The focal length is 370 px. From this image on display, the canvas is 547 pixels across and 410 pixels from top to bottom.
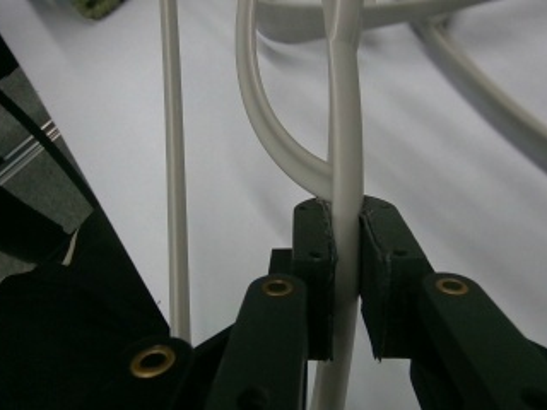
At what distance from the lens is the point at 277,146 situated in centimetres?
13.0

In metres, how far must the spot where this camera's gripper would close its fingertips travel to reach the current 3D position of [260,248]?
0.081

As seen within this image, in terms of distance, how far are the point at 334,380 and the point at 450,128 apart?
13.6 cm

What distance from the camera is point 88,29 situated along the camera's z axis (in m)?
0.299

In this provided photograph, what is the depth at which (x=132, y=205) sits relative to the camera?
0.223 m

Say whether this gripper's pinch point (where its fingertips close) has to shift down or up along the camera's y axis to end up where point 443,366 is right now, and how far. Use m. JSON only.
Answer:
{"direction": "down", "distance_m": 0.020}

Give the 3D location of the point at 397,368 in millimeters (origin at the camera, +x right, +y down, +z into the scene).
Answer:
(51, 67, 147)

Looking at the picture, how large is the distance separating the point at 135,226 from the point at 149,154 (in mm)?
45

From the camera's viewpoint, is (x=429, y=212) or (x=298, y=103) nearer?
(x=429, y=212)

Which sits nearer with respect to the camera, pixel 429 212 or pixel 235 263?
pixel 429 212

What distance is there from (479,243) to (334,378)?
0.099m

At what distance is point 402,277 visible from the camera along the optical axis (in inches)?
2.95

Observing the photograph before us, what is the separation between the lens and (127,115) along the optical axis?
0.252 metres

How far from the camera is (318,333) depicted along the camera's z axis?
3.17 inches

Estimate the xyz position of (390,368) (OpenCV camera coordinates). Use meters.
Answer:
(0.048, 0.067, 0.148)

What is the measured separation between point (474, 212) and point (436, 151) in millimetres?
35

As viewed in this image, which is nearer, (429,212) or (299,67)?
(429,212)

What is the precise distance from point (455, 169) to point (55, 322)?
0.897ft

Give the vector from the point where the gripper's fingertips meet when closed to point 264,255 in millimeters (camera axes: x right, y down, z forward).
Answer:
(-24, 18, 74)

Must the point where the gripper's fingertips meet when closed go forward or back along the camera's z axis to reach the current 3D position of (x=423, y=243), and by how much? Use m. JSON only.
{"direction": "forward", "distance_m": 0.051}

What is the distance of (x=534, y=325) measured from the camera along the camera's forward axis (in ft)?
0.448

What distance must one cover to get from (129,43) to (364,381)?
0.269 meters

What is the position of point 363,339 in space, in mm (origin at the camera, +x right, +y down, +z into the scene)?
(38, 57, 155)

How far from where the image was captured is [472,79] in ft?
0.580

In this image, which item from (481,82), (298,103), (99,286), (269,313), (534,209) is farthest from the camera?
(99,286)

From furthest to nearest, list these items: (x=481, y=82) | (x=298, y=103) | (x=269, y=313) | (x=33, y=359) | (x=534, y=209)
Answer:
1. (x=33, y=359)
2. (x=298, y=103)
3. (x=481, y=82)
4. (x=534, y=209)
5. (x=269, y=313)

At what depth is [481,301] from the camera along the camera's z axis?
6.4cm
